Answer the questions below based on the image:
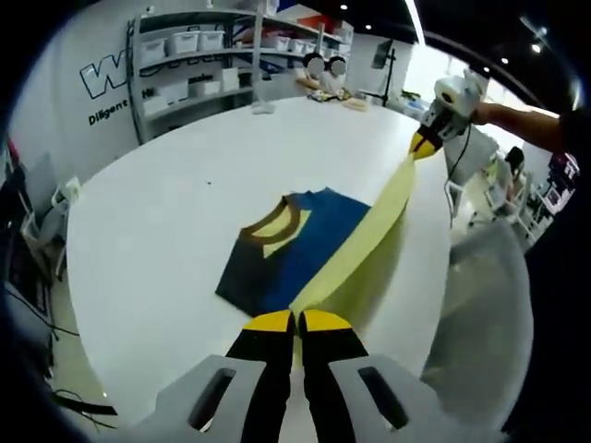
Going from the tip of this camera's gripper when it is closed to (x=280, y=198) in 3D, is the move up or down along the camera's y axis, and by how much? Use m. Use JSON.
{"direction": "up", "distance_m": 0.100}

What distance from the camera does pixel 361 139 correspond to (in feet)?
2.507

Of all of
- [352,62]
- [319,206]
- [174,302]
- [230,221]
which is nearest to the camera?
[174,302]

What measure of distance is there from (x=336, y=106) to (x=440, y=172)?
0.901 m

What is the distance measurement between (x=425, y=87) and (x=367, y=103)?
4.385m

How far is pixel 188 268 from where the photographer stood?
0.951ft

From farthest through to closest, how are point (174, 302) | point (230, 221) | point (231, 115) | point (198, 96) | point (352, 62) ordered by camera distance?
point (352, 62)
point (198, 96)
point (231, 115)
point (230, 221)
point (174, 302)

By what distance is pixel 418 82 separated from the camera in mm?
3563

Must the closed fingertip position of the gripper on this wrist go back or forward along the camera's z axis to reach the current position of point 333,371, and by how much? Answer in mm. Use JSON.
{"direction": "back", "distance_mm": 73}

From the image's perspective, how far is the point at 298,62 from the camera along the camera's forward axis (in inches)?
113.24

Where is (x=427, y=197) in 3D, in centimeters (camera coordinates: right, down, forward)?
(39.3, -7.2, 51.0)

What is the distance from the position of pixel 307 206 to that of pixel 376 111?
144.6 cm

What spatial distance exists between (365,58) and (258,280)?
542.0cm

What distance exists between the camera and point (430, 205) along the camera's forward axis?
0.483 m

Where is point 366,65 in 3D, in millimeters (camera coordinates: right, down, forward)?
(1648, -3840, 3509)

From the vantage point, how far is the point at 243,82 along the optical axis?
87.51 inches

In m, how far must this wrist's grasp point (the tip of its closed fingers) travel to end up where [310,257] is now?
0.204

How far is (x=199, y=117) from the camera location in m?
2.159

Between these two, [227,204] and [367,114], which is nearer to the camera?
[227,204]

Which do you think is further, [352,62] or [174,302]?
[352,62]

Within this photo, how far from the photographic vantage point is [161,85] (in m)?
1.480

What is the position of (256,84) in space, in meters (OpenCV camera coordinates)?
(-0.308, -0.977, 1.129)

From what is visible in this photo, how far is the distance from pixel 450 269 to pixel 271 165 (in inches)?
21.45

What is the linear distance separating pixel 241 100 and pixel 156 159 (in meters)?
2.527

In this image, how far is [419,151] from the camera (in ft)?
0.924

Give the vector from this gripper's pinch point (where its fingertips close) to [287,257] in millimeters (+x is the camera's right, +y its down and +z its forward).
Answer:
(-17, 10, 197)

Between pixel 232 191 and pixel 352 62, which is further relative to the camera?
pixel 352 62
